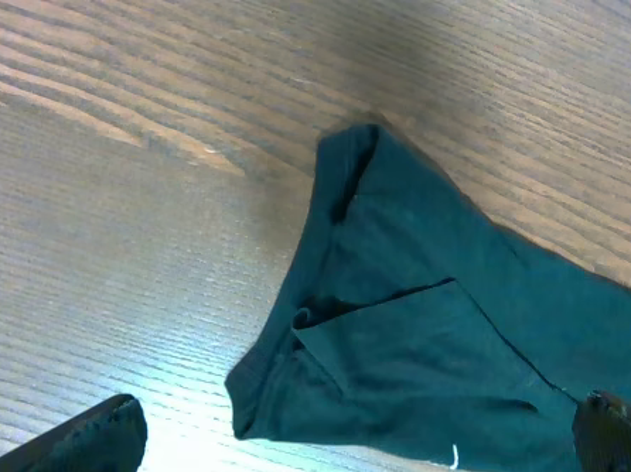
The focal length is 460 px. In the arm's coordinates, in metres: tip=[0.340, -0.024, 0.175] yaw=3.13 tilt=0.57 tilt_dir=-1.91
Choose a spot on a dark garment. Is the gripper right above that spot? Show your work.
Dark garment: pixel (440, 338)
Going straight down, the gripper lands at: (296, 336)
Error right in the image ≈ 0.090 m
Error up in the image ≈ -0.002 m
Image right, in the arm's axes = (cos(yaw), sin(yaw)) = (cos(3.13), sin(3.13)) = (-1.000, 0.012)
Image up, in the arm's axes = (-sin(yaw), cos(yaw)) = (-0.012, -1.000)
Move = error right × image right + error up × image up = 0.090 × (-1.000, 0.012) + (-0.002) × (-0.012, -1.000) = (-0.090, 0.003) m
Goal = tip + move = (0.340, -0.024) + (-0.090, 0.003) = (0.250, -0.021) m
Length of the move = √((-0.090)² + 0.003²) = 0.090 m
Lined up (within 0.02 m)? 0.090 ≥ 0.02, so no
